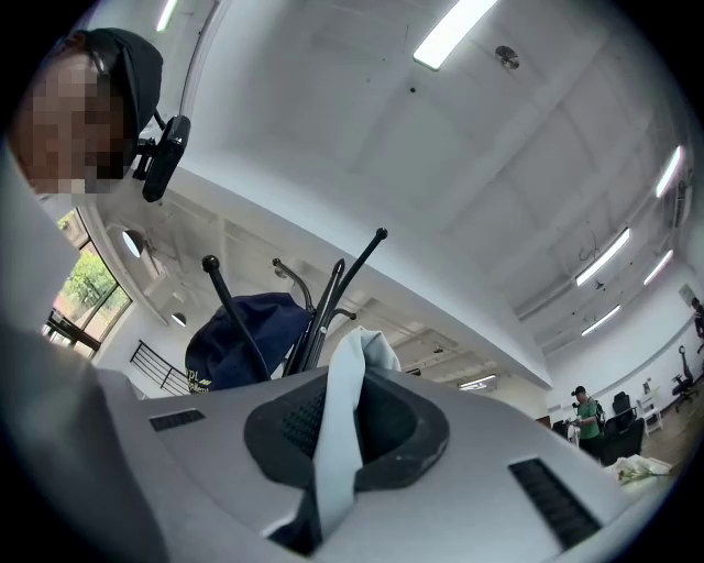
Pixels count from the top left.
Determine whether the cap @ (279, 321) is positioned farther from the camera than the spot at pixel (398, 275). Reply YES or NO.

NO

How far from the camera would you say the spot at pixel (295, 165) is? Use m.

1.3 m

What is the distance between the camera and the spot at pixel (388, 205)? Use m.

2.0 m

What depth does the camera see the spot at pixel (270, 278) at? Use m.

3.2 m

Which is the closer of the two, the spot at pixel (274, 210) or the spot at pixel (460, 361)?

the spot at pixel (274, 210)

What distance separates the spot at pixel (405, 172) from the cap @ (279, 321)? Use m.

2.2 m

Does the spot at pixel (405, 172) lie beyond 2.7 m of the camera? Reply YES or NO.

NO

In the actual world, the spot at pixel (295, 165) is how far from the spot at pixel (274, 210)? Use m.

0.9 m

